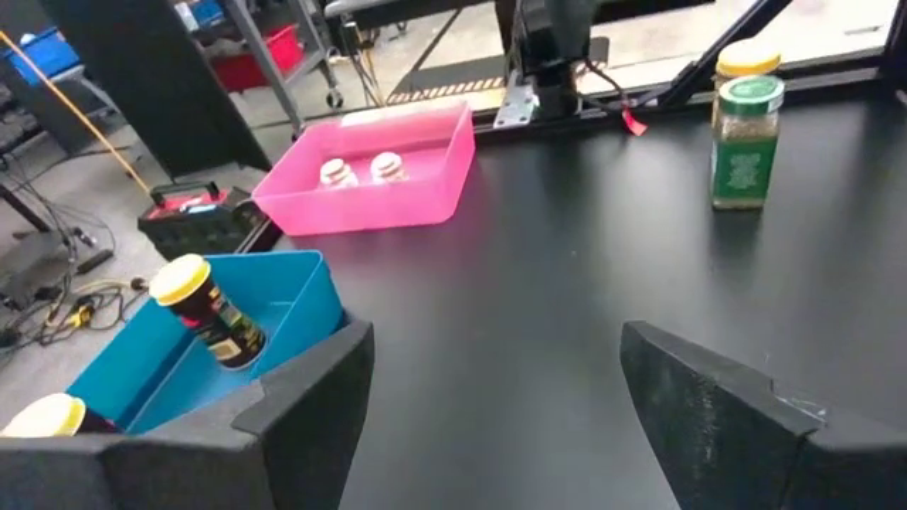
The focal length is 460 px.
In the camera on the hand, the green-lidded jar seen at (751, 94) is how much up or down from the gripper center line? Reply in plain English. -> Should be 5.5 centimetres up.
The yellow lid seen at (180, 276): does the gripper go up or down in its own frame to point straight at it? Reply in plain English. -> The gripper should go down.
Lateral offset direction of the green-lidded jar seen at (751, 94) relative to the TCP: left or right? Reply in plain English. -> The answer is right.
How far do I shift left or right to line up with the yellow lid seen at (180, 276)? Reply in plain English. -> About 24.4 centimetres left, I think.
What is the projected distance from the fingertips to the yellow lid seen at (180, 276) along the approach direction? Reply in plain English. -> 25.8 centimetres more.
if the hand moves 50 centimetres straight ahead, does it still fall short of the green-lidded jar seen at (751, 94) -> no
